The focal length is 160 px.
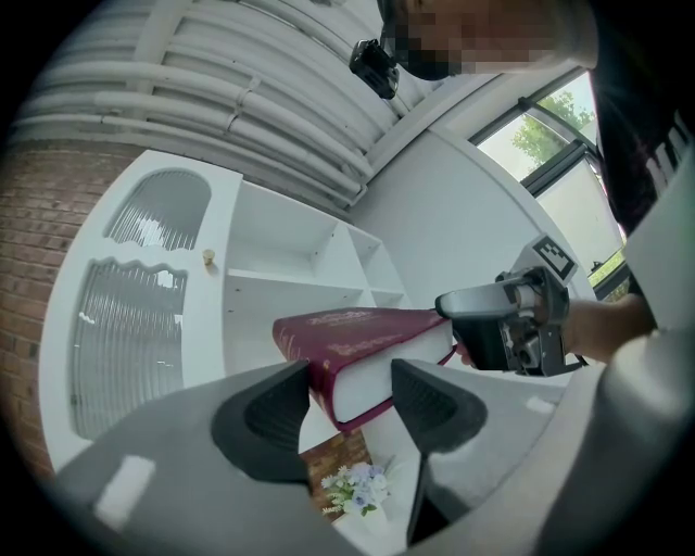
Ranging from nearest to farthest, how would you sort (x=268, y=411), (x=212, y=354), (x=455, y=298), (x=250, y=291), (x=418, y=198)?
(x=268, y=411) → (x=455, y=298) → (x=212, y=354) → (x=250, y=291) → (x=418, y=198)

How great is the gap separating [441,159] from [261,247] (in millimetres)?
1243

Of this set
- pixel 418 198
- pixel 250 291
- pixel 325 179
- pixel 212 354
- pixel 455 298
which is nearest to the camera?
pixel 455 298

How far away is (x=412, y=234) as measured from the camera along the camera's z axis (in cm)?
101.0

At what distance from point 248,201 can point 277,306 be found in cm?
33.9

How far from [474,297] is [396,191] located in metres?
1.238

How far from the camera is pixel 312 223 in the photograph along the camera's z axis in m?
0.600

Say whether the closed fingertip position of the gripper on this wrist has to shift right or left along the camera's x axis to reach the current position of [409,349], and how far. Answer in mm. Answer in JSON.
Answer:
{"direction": "right", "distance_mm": 39}

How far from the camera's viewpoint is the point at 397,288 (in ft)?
2.405

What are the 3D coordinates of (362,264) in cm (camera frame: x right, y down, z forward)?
(7.5, -7.7, 88.0)

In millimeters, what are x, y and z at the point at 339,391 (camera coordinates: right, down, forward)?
(-6, 72, 92)

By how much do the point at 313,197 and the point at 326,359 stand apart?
1.348 m

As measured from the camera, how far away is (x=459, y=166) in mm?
806

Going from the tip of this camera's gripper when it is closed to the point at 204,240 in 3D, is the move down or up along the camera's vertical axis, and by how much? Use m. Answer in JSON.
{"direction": "up", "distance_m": 0.121}

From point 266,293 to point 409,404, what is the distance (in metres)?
0.353

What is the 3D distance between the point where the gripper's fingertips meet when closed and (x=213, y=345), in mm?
204

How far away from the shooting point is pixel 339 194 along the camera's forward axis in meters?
1.163

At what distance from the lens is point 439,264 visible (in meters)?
0.870

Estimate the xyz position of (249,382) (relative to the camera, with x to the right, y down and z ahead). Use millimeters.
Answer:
(-51, 54, 68)

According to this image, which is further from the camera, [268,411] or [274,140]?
[274,140]

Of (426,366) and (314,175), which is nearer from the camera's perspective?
(426,366)

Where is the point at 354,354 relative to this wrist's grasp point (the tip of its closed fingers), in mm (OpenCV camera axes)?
(-4, -5, -12)

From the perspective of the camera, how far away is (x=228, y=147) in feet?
2.125

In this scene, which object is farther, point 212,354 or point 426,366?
point 212,354

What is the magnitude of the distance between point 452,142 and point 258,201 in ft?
4.182

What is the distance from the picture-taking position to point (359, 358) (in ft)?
0.313

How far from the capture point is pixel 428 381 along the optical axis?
2.89 inches
